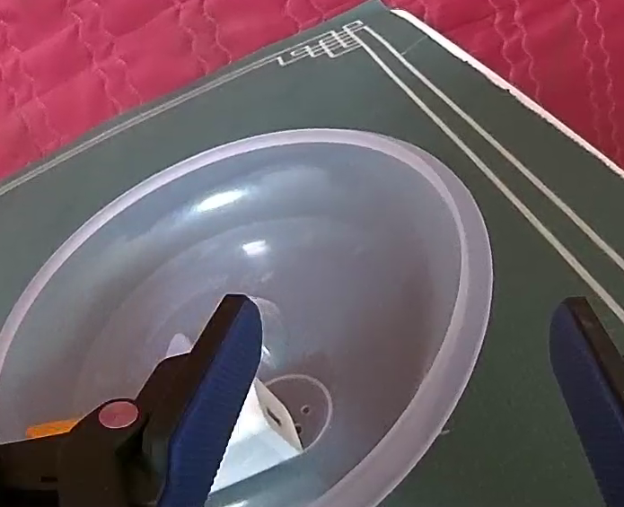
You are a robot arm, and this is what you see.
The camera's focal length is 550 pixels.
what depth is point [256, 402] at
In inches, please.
6.4 inches
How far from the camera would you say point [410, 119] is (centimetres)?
31.7 centimetres
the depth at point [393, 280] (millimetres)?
220 millimetres
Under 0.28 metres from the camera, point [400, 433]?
yes
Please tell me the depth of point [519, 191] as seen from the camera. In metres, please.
0.236 metres
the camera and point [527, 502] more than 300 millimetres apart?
no
